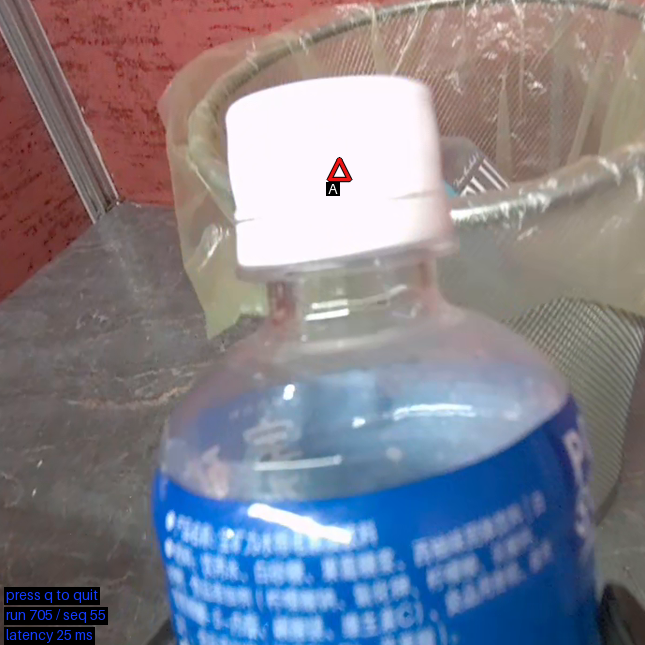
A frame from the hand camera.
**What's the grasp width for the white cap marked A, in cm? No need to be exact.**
3 cm

